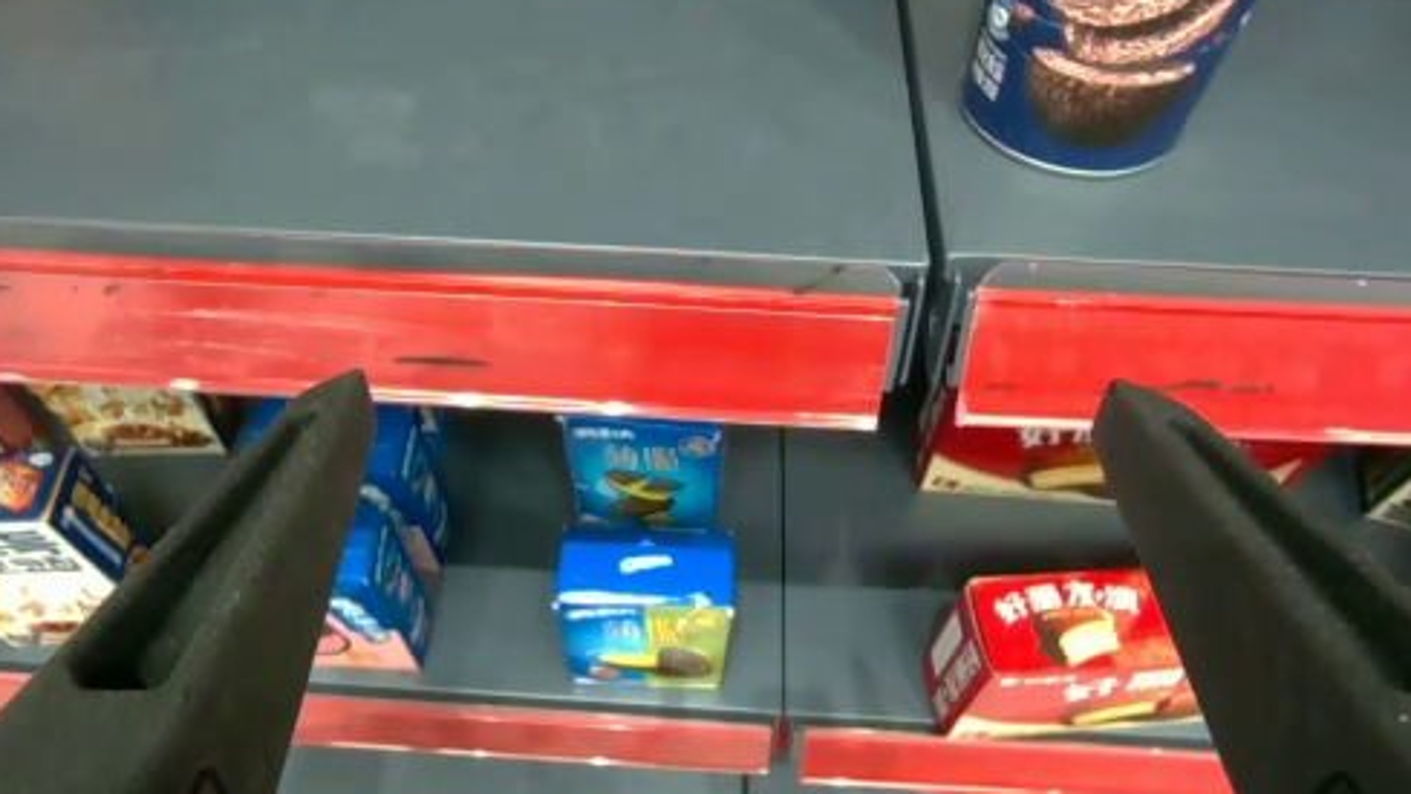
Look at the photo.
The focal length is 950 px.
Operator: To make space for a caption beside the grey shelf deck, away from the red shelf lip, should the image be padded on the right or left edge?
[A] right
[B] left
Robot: A
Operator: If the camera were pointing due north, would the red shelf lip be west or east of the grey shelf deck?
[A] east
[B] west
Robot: B
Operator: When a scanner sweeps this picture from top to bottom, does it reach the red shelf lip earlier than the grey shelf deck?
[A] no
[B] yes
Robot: A
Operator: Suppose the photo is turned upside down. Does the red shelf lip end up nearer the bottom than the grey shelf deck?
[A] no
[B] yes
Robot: A
